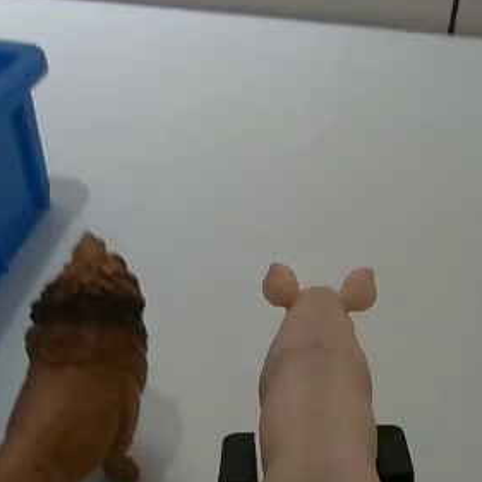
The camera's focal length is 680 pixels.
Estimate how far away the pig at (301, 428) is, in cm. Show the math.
Physical span ≈ 2.6 cm
Opposite edges: (259, 428), (374, 428)
Span in the image = 374 - 259 = 115 px
Depth = focal length × physical span / span in the image = 680 × 2.6 / 115 = 15.4 cm
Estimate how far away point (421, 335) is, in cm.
27.4
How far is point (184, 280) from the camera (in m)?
0.29
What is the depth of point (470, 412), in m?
0.25
